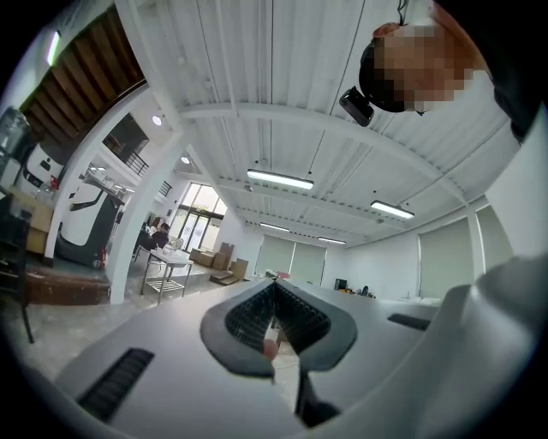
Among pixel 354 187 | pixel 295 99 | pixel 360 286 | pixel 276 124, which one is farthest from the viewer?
pixel 360 286

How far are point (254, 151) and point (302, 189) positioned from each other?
4.382 ft

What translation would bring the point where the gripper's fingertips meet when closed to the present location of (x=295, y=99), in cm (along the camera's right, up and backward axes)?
(25.2, 139.3, -106.8)

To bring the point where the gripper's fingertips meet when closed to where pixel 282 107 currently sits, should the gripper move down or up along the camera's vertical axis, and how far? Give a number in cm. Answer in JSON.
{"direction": "up", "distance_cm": 132.4}

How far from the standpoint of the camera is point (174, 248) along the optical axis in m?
3.11

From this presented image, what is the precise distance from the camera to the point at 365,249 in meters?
4.59

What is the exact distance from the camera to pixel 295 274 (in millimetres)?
5263

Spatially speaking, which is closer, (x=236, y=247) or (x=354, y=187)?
(x=354, y=187)

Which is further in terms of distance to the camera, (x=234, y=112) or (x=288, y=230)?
(x=288, y=230)

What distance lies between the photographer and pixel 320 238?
4.96m

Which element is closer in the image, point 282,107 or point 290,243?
point 282,107

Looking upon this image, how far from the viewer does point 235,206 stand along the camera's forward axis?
463.8 centimetres

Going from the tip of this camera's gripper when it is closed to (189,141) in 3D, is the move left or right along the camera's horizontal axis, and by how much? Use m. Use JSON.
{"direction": "left", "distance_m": 1.383}

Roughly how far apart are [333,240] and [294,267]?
198.9 cm

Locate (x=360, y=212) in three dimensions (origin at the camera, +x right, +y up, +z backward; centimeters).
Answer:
(217.9, 10.2, -289.1)

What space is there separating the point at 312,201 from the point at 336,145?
1496 mm

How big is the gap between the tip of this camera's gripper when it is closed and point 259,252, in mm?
5576

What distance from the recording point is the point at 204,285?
3.26 m

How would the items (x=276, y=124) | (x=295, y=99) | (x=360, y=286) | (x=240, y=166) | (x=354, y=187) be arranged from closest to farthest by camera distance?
1. (x=295, y=99)
2. (x=276, y=124)
3. (x=354, y=187)
4. (x=240, y=166)
5. (x=360, y=286)

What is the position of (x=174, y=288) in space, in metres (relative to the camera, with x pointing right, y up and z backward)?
(-1.769, -1.294, -1.797)

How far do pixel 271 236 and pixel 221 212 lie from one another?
8.138 feet

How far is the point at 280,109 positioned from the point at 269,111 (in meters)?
0.13

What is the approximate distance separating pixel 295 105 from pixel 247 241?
5.08 m

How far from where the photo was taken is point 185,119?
1475 millimetres

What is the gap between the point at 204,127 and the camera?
1755 millimetres

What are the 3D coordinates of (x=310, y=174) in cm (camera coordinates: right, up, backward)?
(69.6, 78.4, -231.0)

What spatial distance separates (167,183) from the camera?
5.71m
